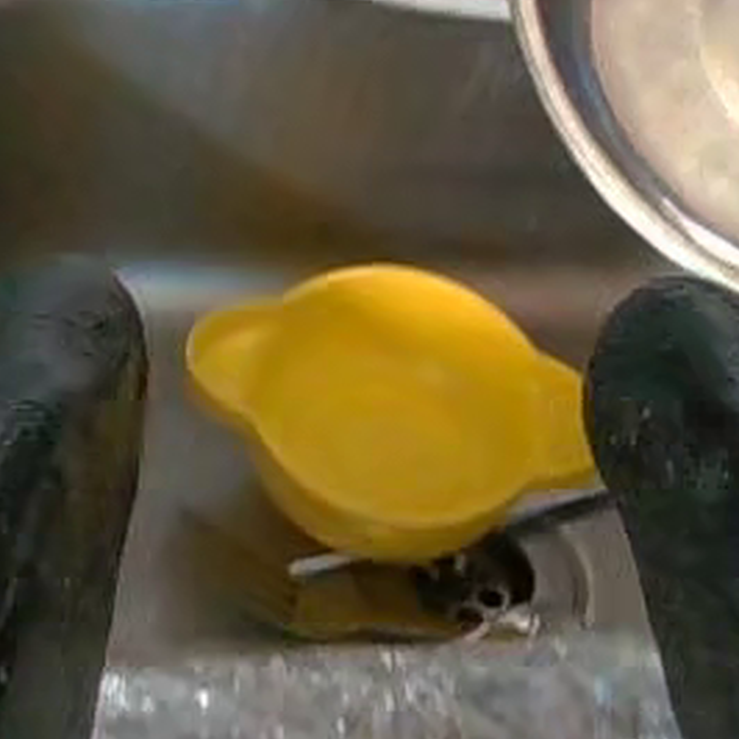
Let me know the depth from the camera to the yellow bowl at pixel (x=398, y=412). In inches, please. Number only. 15.7
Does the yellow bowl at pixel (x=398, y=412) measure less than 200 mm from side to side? Yes
